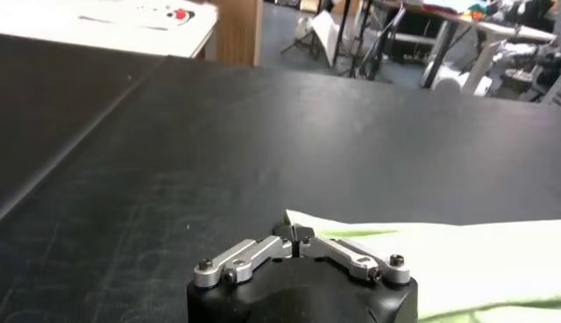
<question>From this vantage point, how far off is the green cloth at 457,258?
A. 33.0 cm B. 21.9 cm</question>
<answer>B</answer>
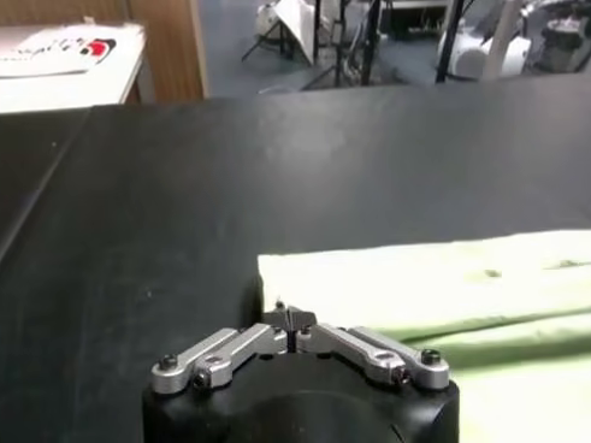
<question>From this vantage point, how far off is the surface at 584,124?
A. 37.8 cm B. 53.1 cm</question>
<answer>B</answer>
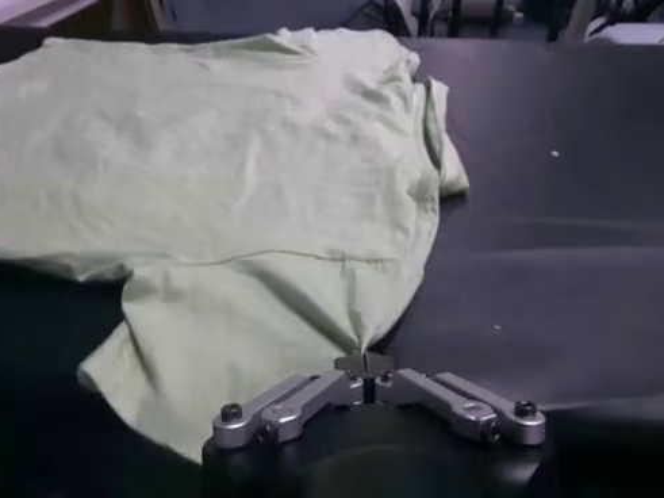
<question>From this vantage point, how far off is the shirt at 204,149?
A. 75.4 cm B. 42.5 cm</question>
<answer>B</answer>
